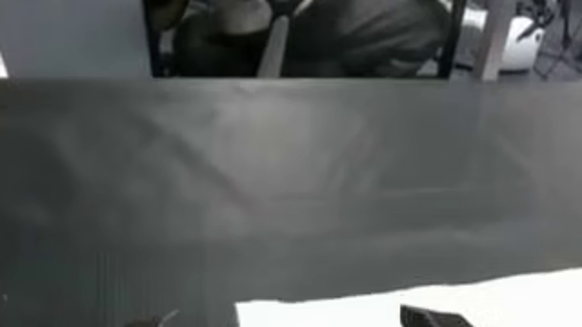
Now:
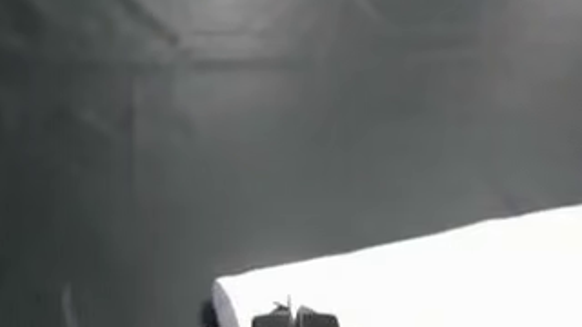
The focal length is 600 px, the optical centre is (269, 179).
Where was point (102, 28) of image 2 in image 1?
[155, 191]
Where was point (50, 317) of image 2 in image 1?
out of view
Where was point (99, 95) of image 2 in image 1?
[150, 297]
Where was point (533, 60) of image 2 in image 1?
out of view
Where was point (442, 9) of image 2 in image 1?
out of view
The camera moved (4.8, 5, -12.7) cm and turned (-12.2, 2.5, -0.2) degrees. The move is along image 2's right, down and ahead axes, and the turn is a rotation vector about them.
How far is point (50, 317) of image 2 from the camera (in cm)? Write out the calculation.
Match in image 1: out of view, so can't triangulate
Estimated depth ≈ 27.7 cm
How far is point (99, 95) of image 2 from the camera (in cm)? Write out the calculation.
Match in image 1: (150, 297)
Lens distortion: small
With the camera's turn undone = (150, 297) rotated by (12.2, -2.5, 0.2) degrees = (125, 168)
Parallax in y = 168 - 95 = 73 px
Pixels from centre = 168 - 179 = -11 px
Depth = (focal length · move down - pixels from centre · move ahead) / parallax = (600 · 5 - (-11) · (-12.7)) / 73 = (3000 - 139.7) / 73 = 2860.3 / 73 = 39.2 cm
